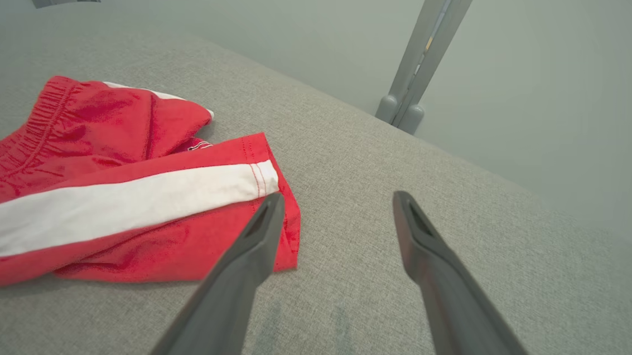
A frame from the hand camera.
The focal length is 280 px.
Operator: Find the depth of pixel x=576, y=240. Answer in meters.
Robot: 0.288 meters
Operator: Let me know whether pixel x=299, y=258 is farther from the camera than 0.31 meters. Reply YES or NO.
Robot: NO
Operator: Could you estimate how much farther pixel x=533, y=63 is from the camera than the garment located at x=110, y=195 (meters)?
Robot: 0.270 meters
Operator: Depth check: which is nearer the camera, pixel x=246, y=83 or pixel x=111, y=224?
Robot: Pixel x=111, y=224
